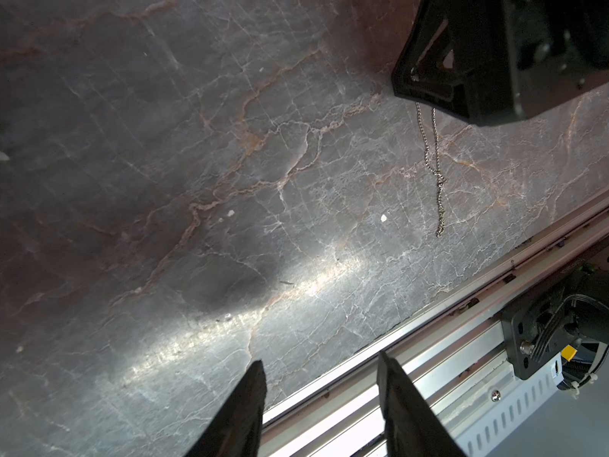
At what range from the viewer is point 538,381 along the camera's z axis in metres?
0.241

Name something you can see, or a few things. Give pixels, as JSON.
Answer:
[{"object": "necklace", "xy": [442, 179]}]

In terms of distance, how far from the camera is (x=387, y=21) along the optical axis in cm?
16.4

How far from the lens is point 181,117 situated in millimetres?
138

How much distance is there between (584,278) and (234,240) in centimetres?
31.3

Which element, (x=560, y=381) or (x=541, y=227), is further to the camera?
(x=560, y=381)

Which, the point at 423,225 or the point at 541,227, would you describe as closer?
the point at 423,225

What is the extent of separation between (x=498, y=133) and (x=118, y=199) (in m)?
0.268

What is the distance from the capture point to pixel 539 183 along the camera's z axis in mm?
221

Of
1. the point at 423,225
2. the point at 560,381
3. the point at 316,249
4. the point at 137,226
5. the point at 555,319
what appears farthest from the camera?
the point at 560,381

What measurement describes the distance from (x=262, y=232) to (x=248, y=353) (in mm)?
70

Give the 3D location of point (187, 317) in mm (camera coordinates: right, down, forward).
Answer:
(-64, 46, 148)

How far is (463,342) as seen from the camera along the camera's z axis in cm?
21.3

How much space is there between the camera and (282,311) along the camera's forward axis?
0.163 metres

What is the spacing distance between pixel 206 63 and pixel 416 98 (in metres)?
0.119

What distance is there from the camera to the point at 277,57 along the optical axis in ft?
0.484

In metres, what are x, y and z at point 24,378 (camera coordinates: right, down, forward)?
(-0.130, 0.066, 0.131)

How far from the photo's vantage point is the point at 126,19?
0.419 ft
